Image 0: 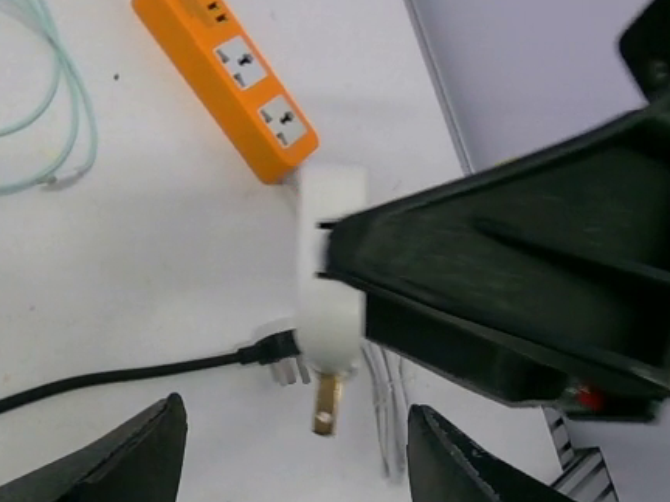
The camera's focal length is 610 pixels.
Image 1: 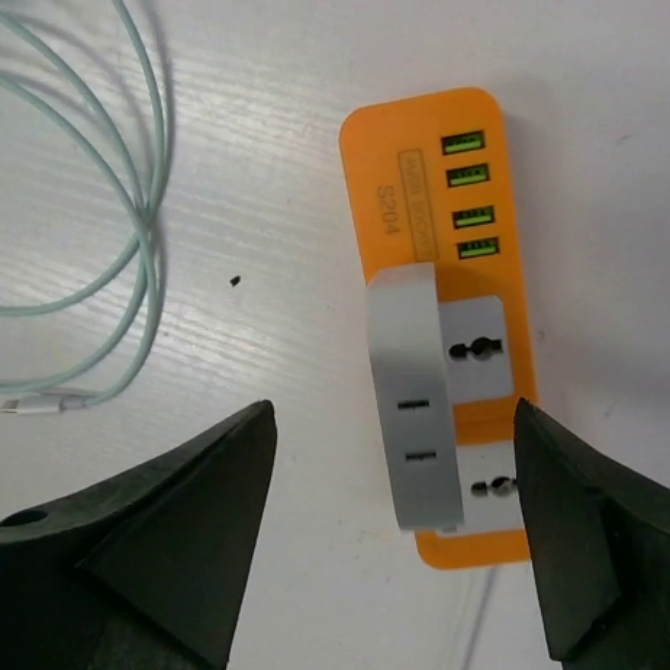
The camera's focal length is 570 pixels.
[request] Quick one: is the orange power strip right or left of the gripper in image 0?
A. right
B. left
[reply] B. left
